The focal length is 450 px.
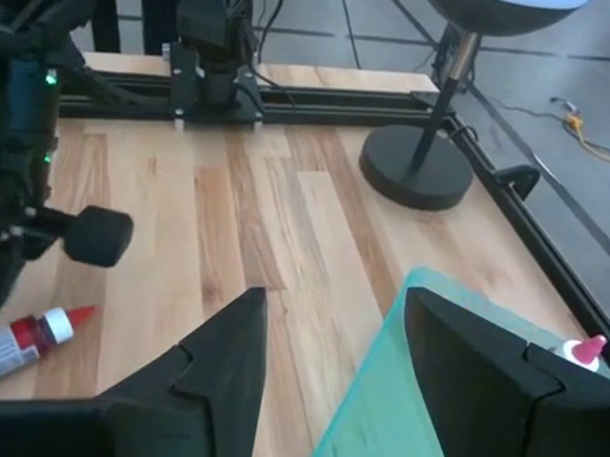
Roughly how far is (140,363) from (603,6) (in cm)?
572.8

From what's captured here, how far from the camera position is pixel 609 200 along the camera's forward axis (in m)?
2.248

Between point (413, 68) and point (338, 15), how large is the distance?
2.557 feet

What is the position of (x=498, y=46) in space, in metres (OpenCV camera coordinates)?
(1.423, -1.343, 3.326)

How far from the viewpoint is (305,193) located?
560 mm

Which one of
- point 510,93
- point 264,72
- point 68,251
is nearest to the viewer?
point 68,251

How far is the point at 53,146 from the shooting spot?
0.323 m

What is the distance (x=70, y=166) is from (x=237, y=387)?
0.521m

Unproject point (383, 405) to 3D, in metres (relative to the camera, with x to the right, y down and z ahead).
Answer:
(0.067, 0.153, 0.390)

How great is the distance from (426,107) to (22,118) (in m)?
0.597

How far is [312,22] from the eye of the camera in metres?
3.035

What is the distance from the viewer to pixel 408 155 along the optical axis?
2.006 ft

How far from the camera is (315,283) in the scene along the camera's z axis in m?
0.467

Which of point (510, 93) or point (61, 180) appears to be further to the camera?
point (510, 93)

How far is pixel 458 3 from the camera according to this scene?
0.423m

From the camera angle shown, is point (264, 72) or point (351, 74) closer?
point (264, 72)

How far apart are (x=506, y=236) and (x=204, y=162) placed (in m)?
0.394

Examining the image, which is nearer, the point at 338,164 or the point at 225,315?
the point at 225,315

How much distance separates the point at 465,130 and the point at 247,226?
1.298 feet

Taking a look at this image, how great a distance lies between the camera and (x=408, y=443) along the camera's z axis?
371 mm

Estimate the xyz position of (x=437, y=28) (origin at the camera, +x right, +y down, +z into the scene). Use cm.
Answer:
(99.1, -150.3, 337.8)

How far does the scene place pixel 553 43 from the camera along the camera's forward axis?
3.579m

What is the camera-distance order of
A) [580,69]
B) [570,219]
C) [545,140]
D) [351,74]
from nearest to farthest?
1. [351,74]
2. [570,219]
3. [545,140]
4. [580,69]
